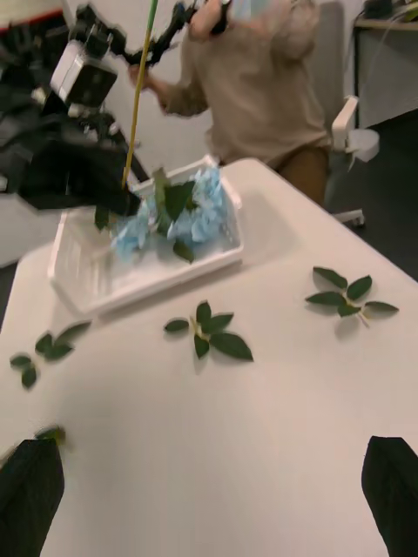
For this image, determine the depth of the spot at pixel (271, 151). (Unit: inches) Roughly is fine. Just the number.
43
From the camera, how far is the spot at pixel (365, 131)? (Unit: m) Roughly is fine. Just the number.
2.29
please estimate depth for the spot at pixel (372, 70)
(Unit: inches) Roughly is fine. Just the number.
83
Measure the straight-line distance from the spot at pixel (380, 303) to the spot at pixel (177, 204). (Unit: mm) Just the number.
366
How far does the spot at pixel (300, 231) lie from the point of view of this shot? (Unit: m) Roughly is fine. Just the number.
0.67
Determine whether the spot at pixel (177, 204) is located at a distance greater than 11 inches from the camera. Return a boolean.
True
